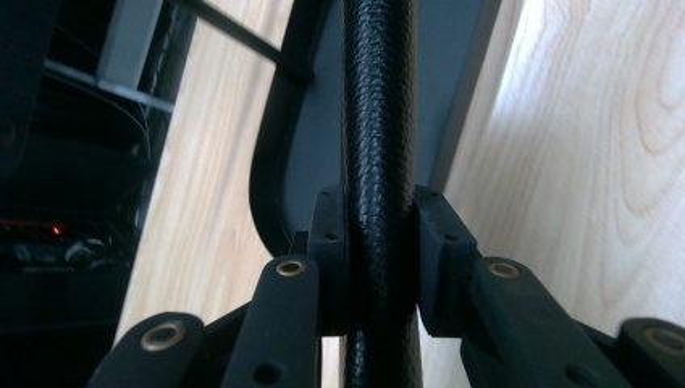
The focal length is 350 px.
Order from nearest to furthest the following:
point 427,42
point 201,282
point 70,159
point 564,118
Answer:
point 564,118 → point 427,42 → point 201,282 → point 70,159

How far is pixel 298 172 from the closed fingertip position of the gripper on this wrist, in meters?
0.19

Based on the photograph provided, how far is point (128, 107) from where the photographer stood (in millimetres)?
1506

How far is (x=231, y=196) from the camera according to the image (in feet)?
1.13

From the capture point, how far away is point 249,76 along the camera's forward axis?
1.160 ft

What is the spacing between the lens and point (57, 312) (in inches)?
51.92

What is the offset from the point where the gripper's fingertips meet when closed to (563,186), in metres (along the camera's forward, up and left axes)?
(0.070, 0.010, -0.106)

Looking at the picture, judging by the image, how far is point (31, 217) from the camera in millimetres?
1408

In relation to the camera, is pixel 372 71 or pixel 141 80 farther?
pixel 141 80

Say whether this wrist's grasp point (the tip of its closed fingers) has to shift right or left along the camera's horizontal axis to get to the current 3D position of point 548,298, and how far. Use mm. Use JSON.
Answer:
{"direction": "right", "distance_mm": 27}

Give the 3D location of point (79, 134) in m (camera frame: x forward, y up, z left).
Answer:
(1.437, 0.242, 1.082)

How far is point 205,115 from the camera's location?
393 mm

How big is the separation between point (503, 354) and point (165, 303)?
41.4cm

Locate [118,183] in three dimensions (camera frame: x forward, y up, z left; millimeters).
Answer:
(1506, 43, 963)

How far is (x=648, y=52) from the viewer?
0.17 meters

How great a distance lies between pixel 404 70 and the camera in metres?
0.09

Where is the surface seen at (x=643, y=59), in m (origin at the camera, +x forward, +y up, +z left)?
(0.169, 0.066, -0.148)

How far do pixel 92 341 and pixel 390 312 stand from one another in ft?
5.64

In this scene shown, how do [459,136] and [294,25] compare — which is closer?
[459,136]

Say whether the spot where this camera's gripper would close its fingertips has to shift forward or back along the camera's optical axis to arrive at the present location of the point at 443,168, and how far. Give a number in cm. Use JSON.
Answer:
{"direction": "forward", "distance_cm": 9.6}

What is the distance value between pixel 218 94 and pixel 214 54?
5.5 centimetres

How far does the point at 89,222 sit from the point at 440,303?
188.5 centimetres

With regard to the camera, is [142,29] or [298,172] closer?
[298,172]

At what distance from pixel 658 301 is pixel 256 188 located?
25.3 centimetres

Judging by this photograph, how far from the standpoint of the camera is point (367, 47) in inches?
3.65

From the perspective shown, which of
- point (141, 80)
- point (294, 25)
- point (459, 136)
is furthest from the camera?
point (141, 80)

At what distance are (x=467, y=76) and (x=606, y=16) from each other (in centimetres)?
7.2
